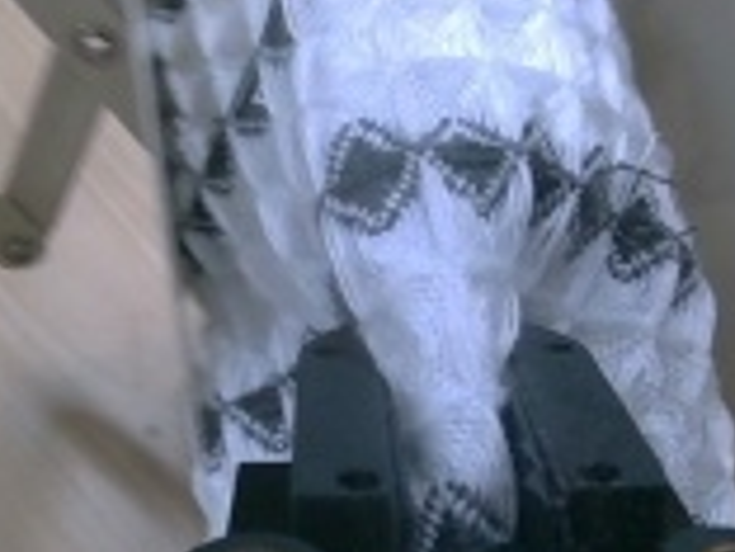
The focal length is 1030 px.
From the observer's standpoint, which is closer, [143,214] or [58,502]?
[58,502]

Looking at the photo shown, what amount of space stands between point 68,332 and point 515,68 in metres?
0.199

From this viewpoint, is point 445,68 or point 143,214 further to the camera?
point 143,214

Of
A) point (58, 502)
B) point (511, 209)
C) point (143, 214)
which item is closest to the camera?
point (511, 209)

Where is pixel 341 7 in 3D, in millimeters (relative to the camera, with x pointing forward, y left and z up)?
(107, 3, 27)

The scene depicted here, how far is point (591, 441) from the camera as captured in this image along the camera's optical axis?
8.0 centimetres

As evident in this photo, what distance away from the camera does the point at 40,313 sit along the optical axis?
27.9cm

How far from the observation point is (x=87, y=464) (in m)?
0.247

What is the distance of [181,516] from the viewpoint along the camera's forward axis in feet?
0.779

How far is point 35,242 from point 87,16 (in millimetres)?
61

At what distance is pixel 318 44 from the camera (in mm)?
105

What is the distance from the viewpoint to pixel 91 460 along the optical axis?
0.247 m

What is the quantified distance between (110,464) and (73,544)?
23mm

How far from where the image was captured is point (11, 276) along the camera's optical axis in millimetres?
287

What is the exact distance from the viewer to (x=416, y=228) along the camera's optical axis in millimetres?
96

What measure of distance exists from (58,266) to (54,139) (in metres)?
0.083

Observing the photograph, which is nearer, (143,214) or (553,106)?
(553,106)

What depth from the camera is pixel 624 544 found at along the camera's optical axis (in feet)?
0.244

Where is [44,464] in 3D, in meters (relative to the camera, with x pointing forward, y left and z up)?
(0.246, 0.079, -0.046)

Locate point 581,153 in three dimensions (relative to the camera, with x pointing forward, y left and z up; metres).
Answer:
(0.106, -0.022, 0.012)

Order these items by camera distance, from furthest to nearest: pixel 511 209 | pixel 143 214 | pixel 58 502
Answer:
pixel 143 214 > pixel 58 502 > pixel 511 209

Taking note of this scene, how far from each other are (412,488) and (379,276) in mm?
20
